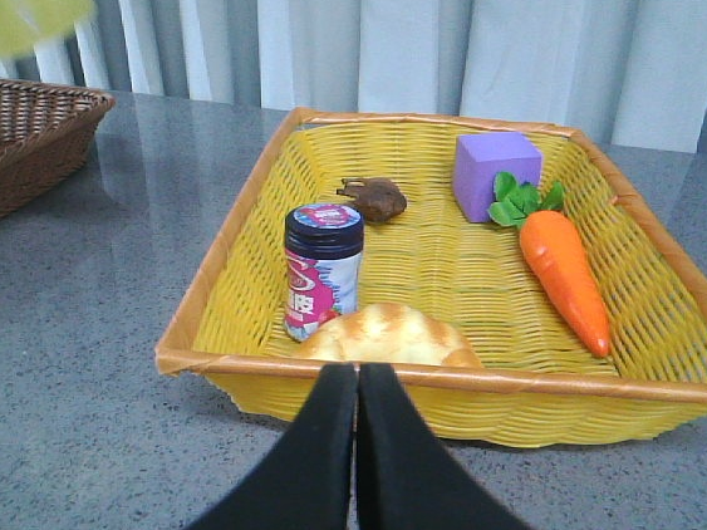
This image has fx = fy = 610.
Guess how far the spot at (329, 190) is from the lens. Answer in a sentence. Seen from the camera, the spot at (329, 190) lies at a depth of 57.4 cm.
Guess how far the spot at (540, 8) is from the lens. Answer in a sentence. Seen from the camera, the spot at (540, 8) lies at a depth of 65.7 cm.
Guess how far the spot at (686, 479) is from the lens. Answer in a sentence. Seen from the camera, the spot at (686, 479) lies at a depth of 31.9 cm.
